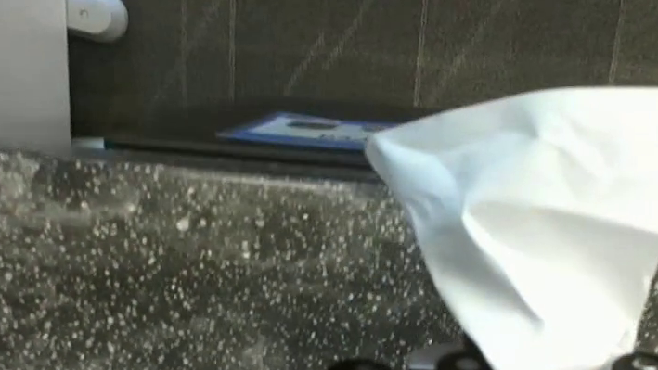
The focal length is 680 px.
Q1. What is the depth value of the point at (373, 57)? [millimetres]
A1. 1110 mm

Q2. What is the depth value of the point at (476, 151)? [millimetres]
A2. 136 mm

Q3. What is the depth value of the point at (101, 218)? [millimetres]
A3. 305 mm

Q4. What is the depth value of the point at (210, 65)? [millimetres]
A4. 1156 mm

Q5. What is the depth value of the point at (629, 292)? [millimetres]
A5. 128 mm

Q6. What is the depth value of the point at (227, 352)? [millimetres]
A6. 310 mm

